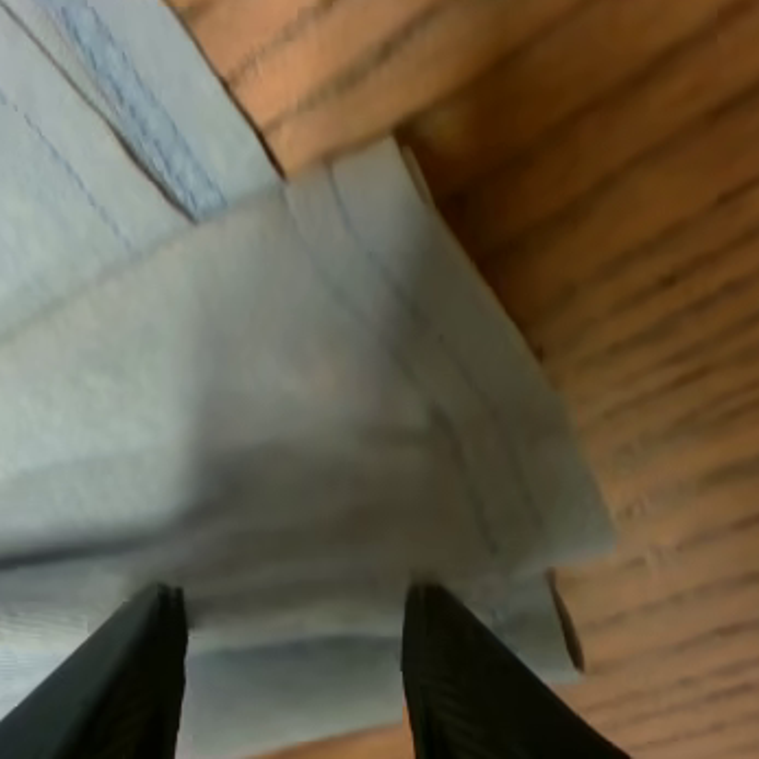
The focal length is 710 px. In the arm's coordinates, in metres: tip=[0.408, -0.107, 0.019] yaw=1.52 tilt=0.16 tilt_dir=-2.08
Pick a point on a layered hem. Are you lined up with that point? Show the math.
Layered hem: at (342, 410)
Spot straight below the gripper: (313, 518)
Gap right in the image ≈ 0.004 m
Gap up in the image ≈ 0.020 m
Image right, in the arm's axes = (cos(yaw), sin(yaw)) = (cos(1.52), sin(1.52)) = (0.051, 0.999)
Image up, in the arm's axes = (-sin(yaw), cos(yaw)) = (-0.999, 0.051)
Move = gap right × image right + gap up × image up = 0.004 × (0.051, 0.999) + 0.020 × (-0.999, 0.051) = (-0.020, 0.005) m
New position = tip + move = (0.408, -0.107) + (-0.020, 0.005) = (0.388, -0.102) m
Length of the move = √((-0.020)² + 0.005²) = 0.021 m
Lined up (within 0.02 m)? 0.021 ≥ 0.02, so no
